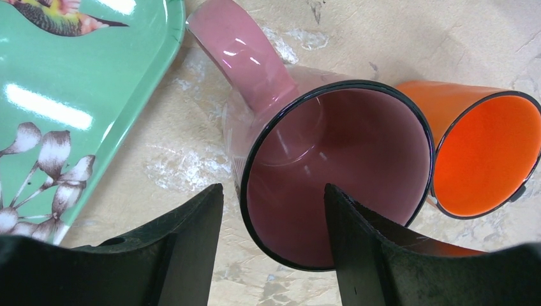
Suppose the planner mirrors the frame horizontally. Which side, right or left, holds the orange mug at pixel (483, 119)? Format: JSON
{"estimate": "left"}
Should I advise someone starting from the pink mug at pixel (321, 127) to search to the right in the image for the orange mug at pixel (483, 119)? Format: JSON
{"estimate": "yes"}
